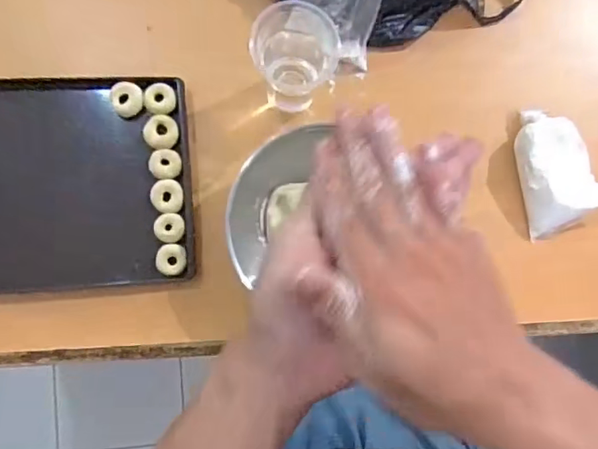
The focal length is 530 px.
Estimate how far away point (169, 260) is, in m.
0.62
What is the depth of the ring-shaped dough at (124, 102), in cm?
62.3
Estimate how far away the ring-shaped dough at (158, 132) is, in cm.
63.5
